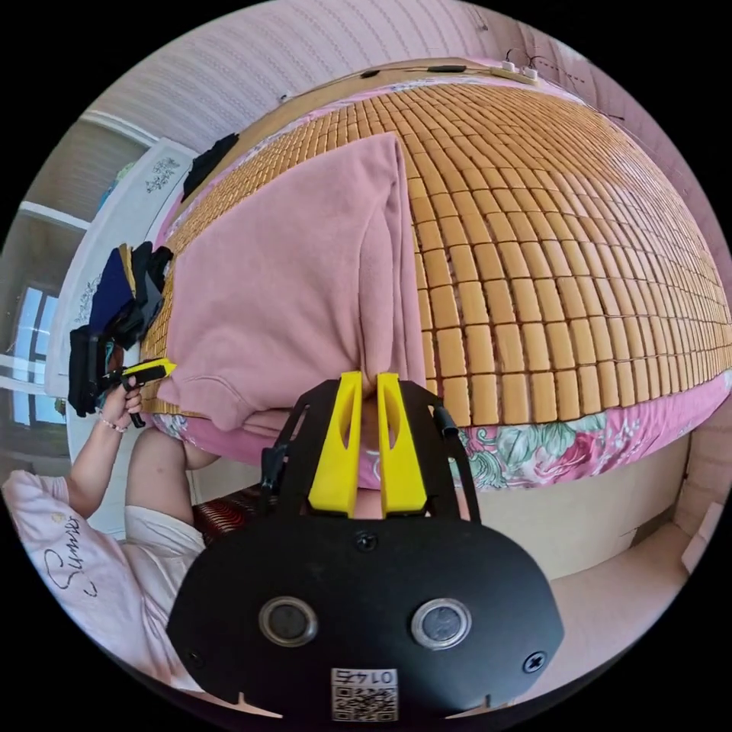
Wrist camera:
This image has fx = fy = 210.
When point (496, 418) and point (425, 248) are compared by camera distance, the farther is point (425, 248).
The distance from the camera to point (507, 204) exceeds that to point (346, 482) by 91 mm.
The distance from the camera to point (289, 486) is 61 mm.
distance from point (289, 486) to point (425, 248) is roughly 218 mm
